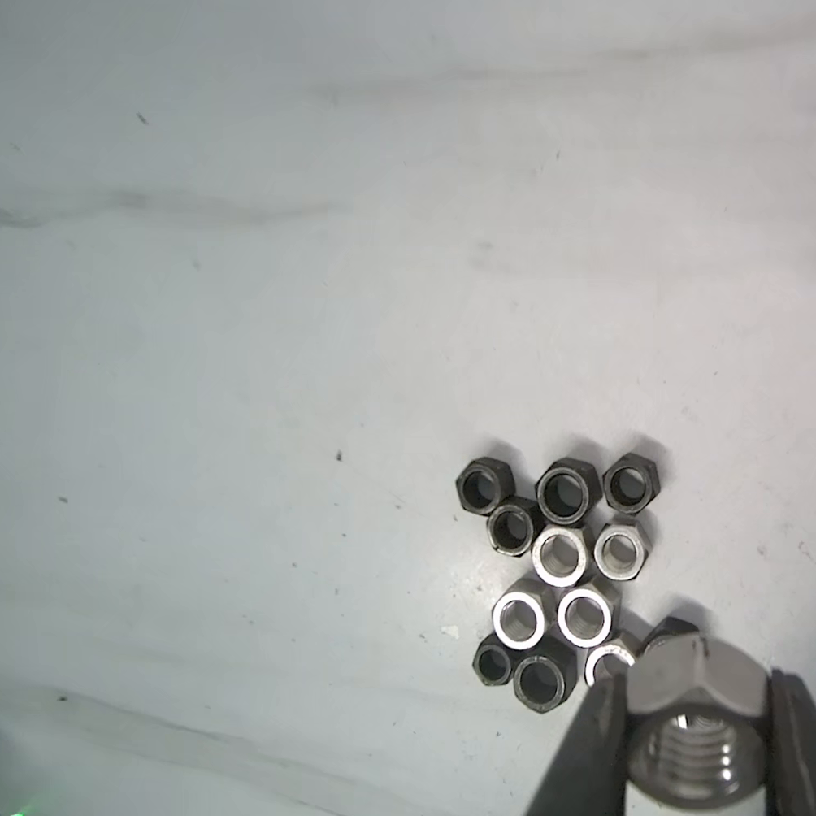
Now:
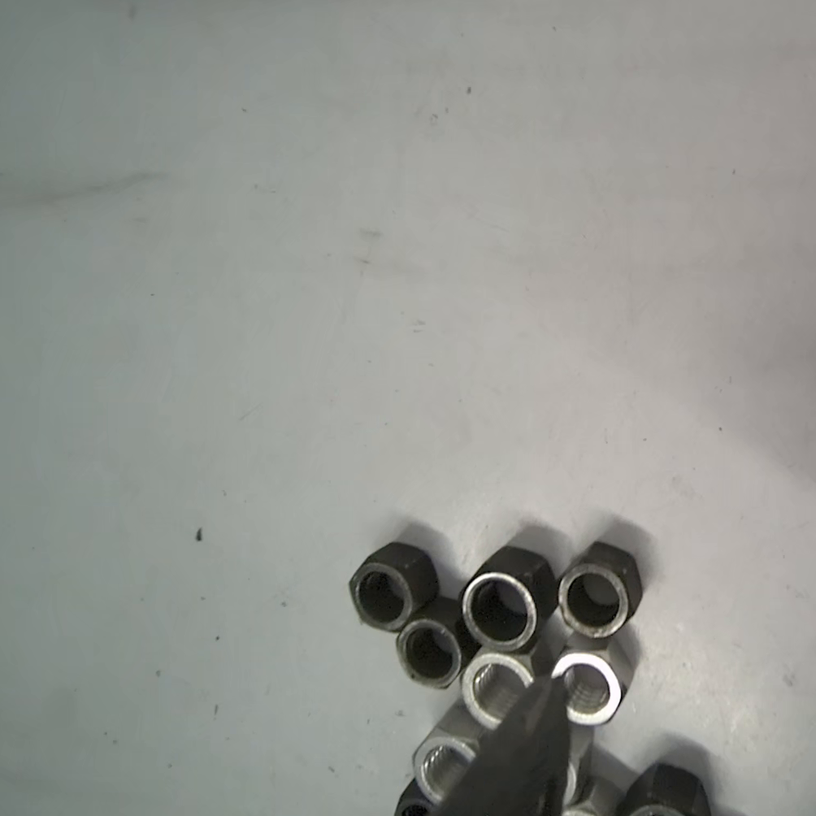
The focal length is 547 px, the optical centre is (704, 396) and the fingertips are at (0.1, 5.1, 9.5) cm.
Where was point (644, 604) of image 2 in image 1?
[661, 497]
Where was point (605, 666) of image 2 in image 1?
[633, 537]
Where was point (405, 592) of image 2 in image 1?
[495, 487]
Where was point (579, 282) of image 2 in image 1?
[624, 277]
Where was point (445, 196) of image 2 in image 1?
[537, 221]
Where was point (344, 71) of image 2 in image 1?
[474, 142]
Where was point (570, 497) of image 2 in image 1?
[611, 422]
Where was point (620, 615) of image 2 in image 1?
[646, 498]
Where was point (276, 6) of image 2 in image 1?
[432, 100]
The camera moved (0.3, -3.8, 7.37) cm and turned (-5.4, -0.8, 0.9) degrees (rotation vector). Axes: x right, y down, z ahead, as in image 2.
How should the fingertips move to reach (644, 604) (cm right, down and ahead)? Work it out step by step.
Same point in image 1: (661, 497)
Lens distortion: small
With the camera's turn undone = (661, 497) rotated by (5.4, 0.8, -0.9) degrees = (670, 445)
Parallax in y = 445 - 604 = -159 px
Pixels from centre = 445 - 396 = 49 px
Depth = (focal length · move down - pixels from centre · move ahead) / parallax = (547 · (-3.8) - 49 · 7.37) / (-159) = (-2078.6 - 361.13) / (-159) = -2439.73 / (-159) = 15.3 cm
Right of the camera ≈ -1.7 cm
Down from the camera ≈ 5.4 cm
Offset = (right, down, depth) - fingertips = (-1.7, 5.4, 15.3) - (0.1, 5.1, 9.5) = (-1.8, 0.3, 5.8) cm
Would the fingertips close on that exact spot? no
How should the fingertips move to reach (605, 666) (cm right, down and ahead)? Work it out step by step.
Same point in image 1: (633, 537)
Lens distortion: small
With the camera's turn undone = (633, 537) rotated by (5.4, 0.8, -0.9) degrees = (644, 484)
Parallax in y = 484 - 666 = -182 px
Pixels from centre = 484 - 396 = 88 px
Depth = (focal length · move down - pixels from centre · move ahead) / parallax = (547 · (-3.8) - 88 · 7.37) / (-182) = (-2078.6 - 648.56) / (-182) = -2727.16 / (-182) = 15.0 cm
Right of the camera ≈ -2.7 cm
Down from the camera ≈ 6.9 cm
Offset = (right, down, depth) - fingertips = (-2.7, 6.9, 15.0) - (0.1, 5.1, 9.5) = (-2.8, 1.8, 5.5) cm
Would the fingertips close on that exact spot? no
